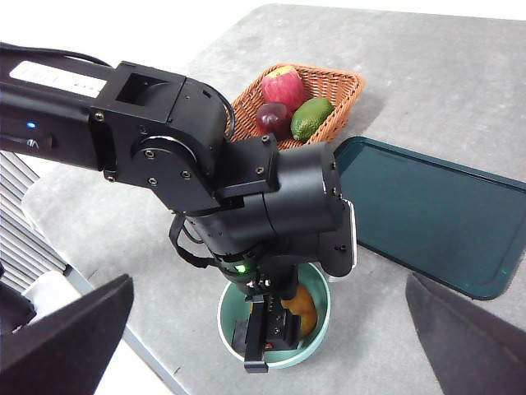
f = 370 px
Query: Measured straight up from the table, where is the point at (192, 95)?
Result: Approximately 11.6 in
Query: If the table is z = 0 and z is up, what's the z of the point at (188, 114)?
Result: Approximately 11.6 in
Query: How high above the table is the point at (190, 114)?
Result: Approximately 11.5 in
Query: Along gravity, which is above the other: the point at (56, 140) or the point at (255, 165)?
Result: The point at (56, 140)
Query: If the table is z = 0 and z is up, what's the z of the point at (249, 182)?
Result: Approximately 10.0 in
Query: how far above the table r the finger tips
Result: Approximately 11.6 in
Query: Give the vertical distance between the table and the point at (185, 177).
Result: Approximately 10.6 in
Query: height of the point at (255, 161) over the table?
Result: Approximately 10.0 in
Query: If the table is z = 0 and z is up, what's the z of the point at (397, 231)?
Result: Approximately 0.0 in
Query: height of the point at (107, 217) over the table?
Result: Approximately 0.0 in
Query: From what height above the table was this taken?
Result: Approximately 15.9 in
